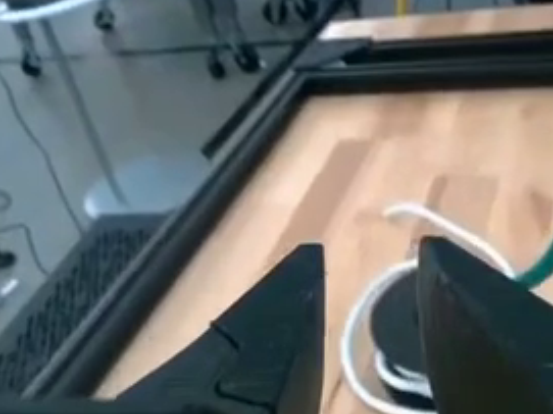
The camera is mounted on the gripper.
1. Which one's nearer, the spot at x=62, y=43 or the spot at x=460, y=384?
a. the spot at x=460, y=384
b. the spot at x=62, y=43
a
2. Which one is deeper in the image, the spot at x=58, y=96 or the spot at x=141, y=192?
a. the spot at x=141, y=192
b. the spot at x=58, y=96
b
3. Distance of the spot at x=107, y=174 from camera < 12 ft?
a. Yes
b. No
a
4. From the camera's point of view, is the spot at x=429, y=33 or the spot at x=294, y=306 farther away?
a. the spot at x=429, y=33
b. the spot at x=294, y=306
a
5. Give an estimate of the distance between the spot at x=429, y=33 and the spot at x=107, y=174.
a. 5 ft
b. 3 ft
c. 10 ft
a
